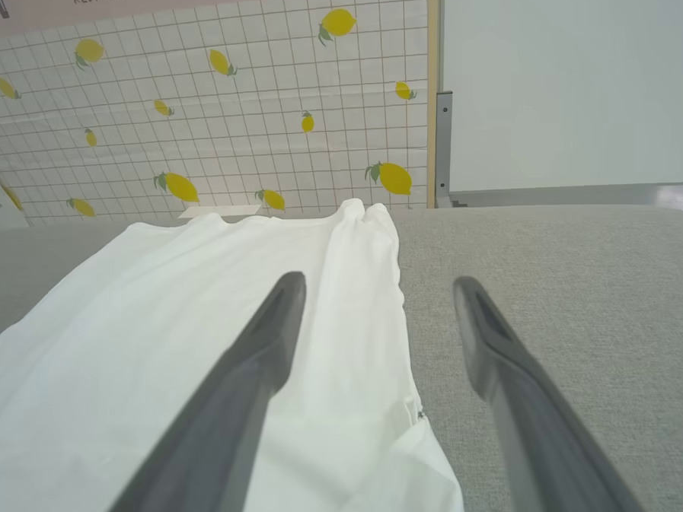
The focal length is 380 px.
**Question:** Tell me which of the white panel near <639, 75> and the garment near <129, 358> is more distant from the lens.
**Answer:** The white panel is deeper.

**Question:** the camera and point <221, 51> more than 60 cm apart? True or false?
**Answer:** true

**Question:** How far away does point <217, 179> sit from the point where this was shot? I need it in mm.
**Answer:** Looks like 1036 mm.

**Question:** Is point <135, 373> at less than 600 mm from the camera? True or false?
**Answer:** true

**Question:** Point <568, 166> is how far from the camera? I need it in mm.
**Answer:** About 1021 mm.

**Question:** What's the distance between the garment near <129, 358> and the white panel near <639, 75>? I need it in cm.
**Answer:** Around 119.8 cm.

